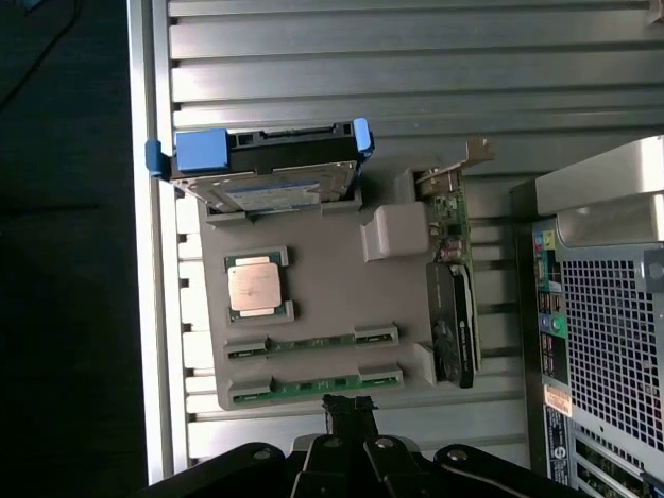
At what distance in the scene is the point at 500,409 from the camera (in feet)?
1.230

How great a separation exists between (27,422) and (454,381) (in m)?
1.365

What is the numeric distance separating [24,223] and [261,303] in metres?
1.209

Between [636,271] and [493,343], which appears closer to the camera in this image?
[636,271]

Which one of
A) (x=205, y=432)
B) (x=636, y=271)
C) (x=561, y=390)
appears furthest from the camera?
(x=205, y=432)

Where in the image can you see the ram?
(317,383)

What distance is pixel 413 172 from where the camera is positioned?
342 mm

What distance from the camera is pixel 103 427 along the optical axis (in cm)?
118.2

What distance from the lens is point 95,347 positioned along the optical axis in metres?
1.192

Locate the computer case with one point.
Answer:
[616,311]

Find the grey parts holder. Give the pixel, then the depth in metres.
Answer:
(329, 279), 0.367 metres

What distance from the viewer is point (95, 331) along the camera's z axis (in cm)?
119.4

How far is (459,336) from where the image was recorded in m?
0.297

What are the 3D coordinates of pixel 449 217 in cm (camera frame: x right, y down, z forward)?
(8.9, -2.4, 31.8)

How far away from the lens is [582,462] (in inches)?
13.44

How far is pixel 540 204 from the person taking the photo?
32.3cm

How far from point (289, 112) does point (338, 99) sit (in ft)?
0.152

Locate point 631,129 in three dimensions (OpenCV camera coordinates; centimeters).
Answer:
(28.1, -11.3, 39.1)

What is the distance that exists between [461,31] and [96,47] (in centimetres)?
125.5

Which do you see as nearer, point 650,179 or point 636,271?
point 650,179
